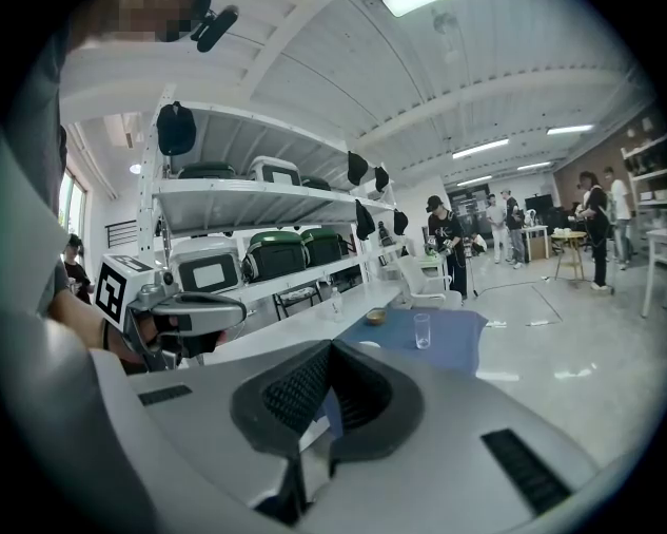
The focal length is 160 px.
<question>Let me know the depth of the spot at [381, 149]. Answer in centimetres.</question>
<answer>~259.6 cm</answer>
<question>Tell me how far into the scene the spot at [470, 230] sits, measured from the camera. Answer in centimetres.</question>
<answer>~403.4 cm</answer>
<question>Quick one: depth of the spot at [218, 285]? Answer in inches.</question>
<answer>~23.5 in</answer>
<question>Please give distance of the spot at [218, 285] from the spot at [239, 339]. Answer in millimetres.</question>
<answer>~592 mm</answer>
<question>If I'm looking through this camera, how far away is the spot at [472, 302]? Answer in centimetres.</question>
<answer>~176.1 cm</answer>
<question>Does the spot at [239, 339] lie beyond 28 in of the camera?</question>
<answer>yes</answer>
